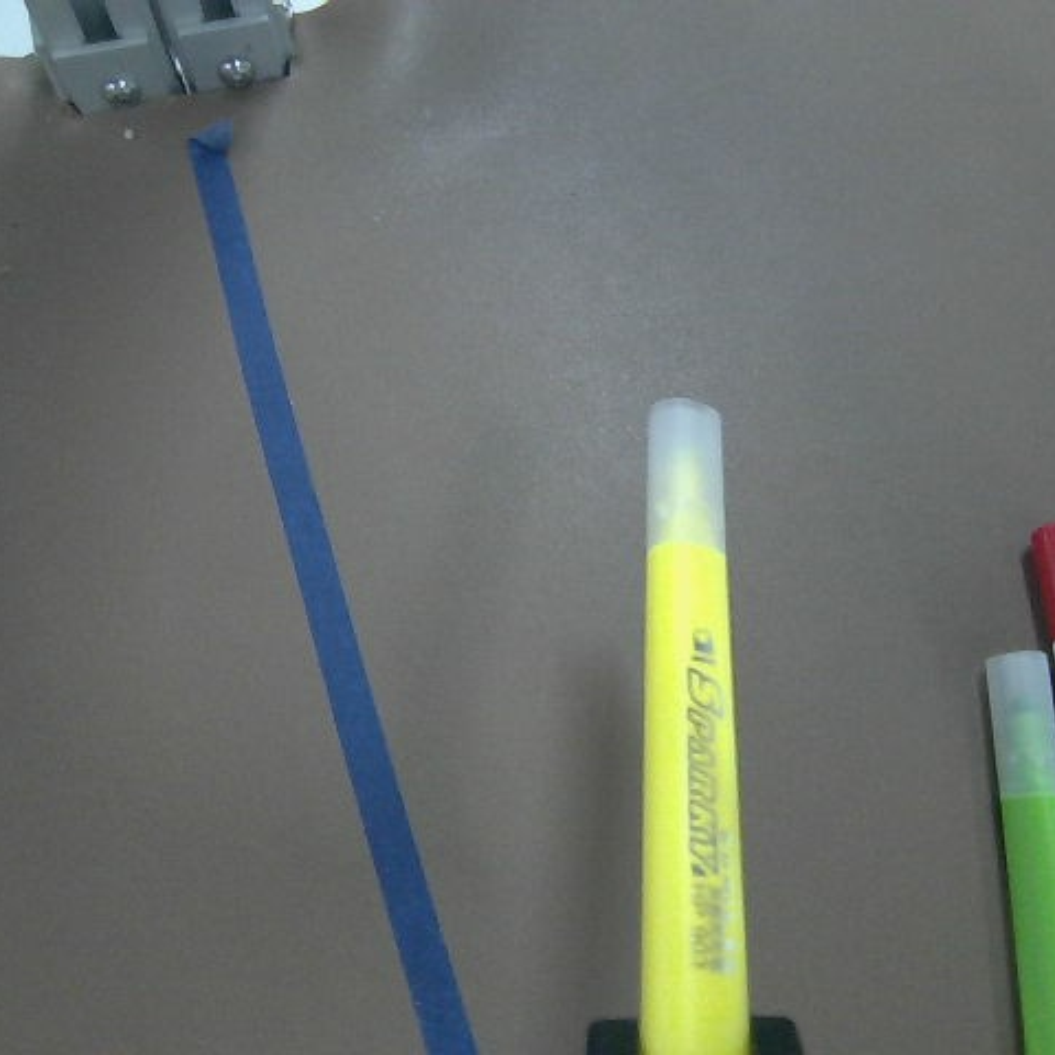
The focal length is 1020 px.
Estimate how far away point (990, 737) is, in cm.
26.2
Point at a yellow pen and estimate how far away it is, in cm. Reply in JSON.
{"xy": [695, 1012], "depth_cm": 15.0}
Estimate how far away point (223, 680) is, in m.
0.247
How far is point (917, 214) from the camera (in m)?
0.324
